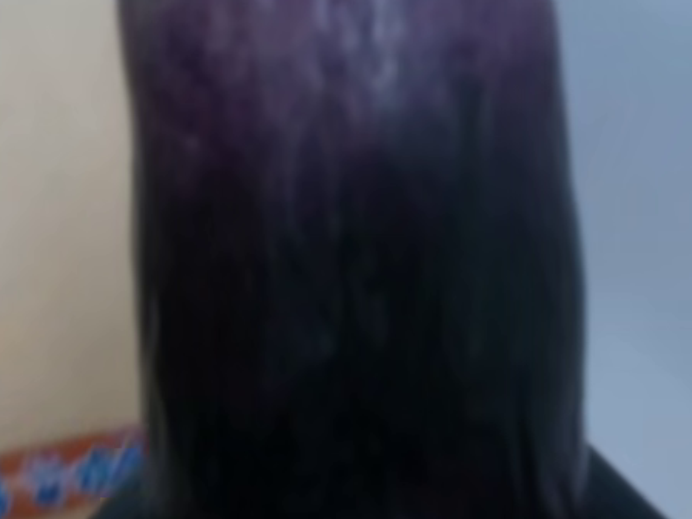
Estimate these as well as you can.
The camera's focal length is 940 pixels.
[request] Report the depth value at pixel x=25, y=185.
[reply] 0.516 m
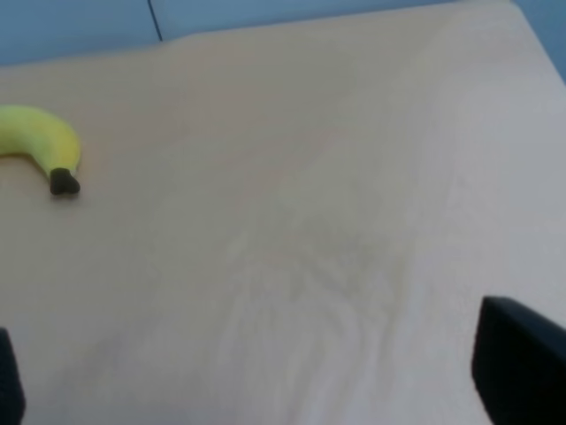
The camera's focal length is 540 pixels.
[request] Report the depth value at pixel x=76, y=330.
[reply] 0.447 m
